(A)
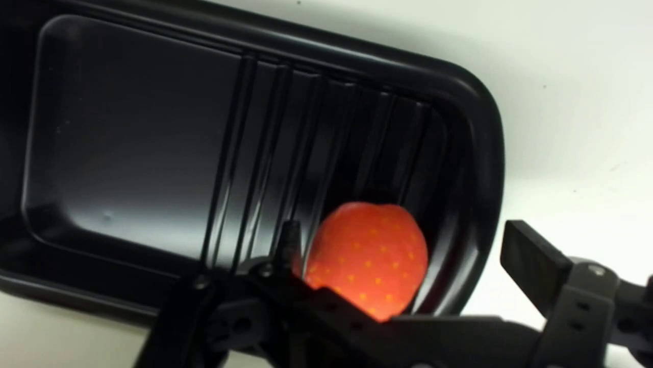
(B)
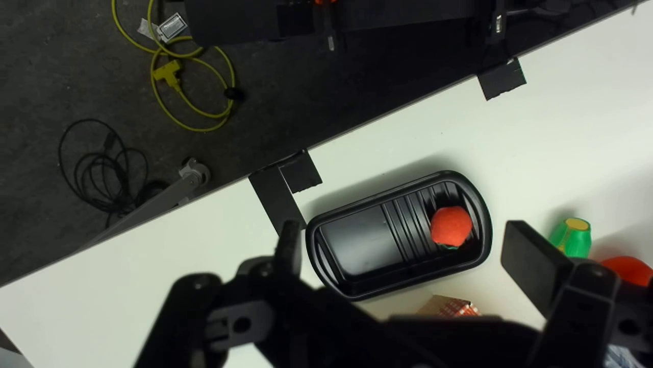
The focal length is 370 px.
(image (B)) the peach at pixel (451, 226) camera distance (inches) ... 19
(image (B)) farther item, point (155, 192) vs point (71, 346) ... point (155, 192)
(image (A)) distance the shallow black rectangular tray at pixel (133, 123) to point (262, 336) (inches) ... 5
